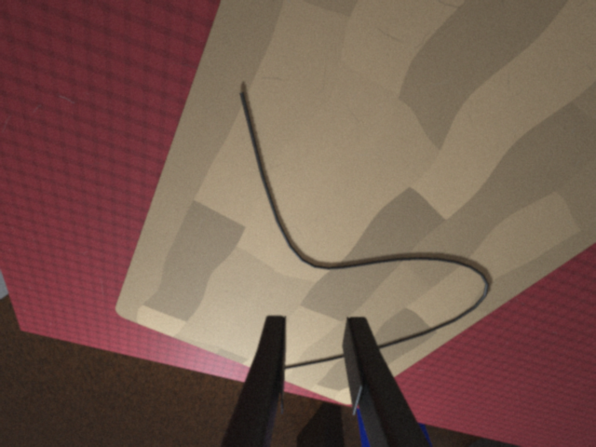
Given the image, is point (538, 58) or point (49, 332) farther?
point (49, 332)

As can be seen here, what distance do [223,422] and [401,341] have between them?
2.386 meters

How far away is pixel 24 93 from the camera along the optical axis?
0.182 meters

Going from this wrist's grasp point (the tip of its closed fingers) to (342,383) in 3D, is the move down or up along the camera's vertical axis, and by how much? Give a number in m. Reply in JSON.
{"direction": "down", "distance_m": 0.176}

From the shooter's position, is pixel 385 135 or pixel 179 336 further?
pixel 179 336

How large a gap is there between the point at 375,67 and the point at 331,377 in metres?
0.369

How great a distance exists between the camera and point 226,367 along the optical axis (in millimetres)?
340

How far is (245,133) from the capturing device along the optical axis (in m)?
0.188

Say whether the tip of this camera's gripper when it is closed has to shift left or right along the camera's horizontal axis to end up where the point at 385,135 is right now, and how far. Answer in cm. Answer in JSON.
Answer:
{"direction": "right", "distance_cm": 5.8}

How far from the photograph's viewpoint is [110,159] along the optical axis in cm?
20.3

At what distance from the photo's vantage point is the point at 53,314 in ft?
0.989

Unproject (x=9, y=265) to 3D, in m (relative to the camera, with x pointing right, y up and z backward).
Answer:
(-0.318, -0.047, -0.266)

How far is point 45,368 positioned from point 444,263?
263.8 centimetres

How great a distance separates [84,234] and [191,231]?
11.1 cm

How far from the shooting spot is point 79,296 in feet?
0.933

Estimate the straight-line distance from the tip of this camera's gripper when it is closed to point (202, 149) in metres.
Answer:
0.161

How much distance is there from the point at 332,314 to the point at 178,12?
296mm

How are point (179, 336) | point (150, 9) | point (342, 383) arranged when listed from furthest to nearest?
point (342, 383) > point (179, 336) > point (150, 9)

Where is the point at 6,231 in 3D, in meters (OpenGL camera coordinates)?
(-0.295, -0.008, -0.243)

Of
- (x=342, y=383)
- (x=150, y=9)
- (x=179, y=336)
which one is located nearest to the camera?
(x=150, y=9)

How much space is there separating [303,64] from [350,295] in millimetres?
219

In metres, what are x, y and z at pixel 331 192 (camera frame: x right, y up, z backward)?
(0.029, 0.027, -0.208)

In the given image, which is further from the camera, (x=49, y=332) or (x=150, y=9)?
(x=49, y=332)

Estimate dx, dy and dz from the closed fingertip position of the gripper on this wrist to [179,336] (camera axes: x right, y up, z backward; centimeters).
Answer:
(-16.2, -9.2, -19.1)

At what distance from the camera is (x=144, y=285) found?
0.886 ft

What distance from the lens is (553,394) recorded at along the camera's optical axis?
1.110 feet

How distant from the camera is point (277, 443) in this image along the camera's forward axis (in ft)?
7.033
